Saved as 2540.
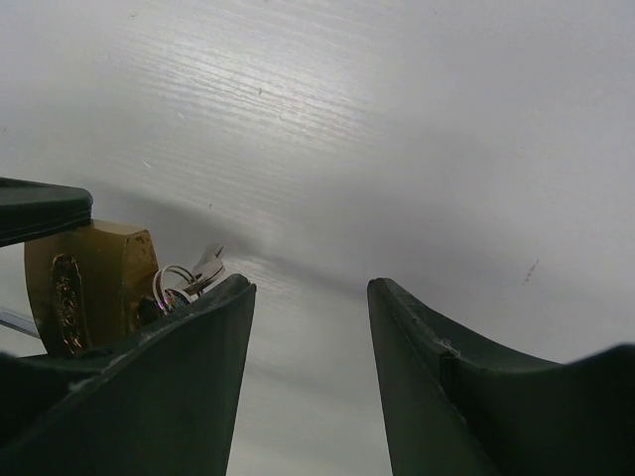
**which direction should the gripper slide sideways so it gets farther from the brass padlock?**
right

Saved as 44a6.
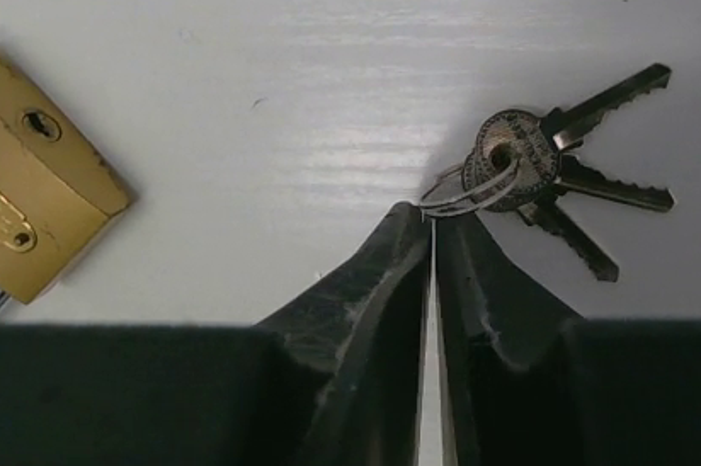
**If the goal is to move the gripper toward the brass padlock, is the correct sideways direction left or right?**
left

